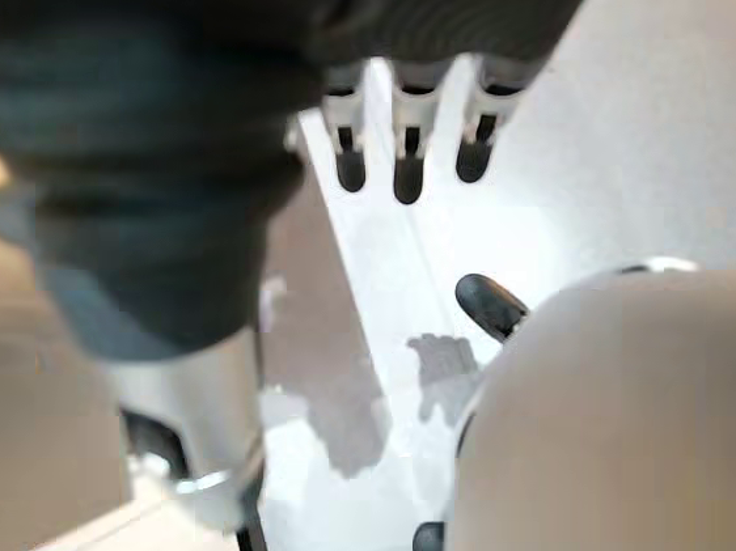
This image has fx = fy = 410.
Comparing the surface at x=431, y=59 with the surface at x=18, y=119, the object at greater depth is the surface at x=431, y=59.
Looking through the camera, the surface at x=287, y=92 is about 5.5cm away.
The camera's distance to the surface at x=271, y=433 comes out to 62.0cm.
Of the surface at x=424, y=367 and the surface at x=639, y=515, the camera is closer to the surface at x=639, y=515.
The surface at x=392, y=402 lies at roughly 61.0cm from the camera.
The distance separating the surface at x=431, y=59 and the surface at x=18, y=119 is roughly 6.3cm.
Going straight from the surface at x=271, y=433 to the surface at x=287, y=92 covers 64.0cm.
